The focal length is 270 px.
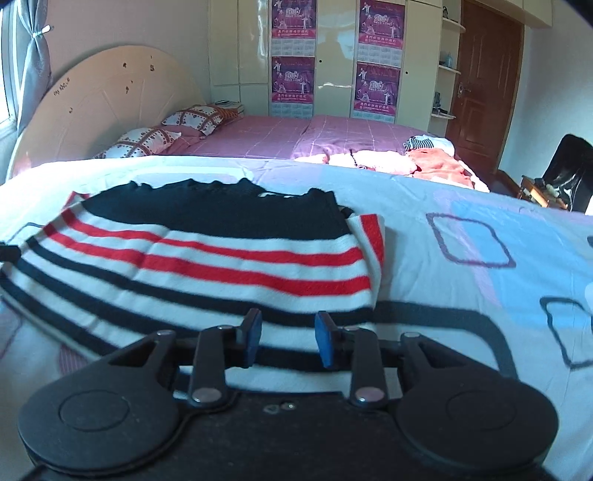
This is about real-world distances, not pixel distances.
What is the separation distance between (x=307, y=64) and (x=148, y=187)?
2.307 m

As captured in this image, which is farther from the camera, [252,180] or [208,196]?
[252,180]

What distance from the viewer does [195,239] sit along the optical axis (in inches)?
10.83

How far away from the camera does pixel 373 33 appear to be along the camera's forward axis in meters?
1.739

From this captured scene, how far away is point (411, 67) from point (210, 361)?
8.860 feet

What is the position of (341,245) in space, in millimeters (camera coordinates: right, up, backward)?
(51, 6, -270)

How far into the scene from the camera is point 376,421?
50 mm

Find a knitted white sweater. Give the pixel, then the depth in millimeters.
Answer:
[208, 266], 245 millimeters

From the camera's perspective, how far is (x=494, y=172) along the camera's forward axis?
2.671 metres

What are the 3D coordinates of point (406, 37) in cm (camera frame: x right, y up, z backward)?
(101.4, 186.4, -169.8)

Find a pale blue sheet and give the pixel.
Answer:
(444,296)

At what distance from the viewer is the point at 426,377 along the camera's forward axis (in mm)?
61

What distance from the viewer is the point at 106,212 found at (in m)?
0.318

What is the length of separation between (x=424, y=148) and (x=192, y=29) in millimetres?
2073

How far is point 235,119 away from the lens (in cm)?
182.7

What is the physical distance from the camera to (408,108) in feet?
7.008

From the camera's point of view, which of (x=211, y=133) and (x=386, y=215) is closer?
(x=386, y=215)

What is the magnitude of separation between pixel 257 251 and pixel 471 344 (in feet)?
0.723

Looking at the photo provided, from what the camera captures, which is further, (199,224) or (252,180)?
(252,180)
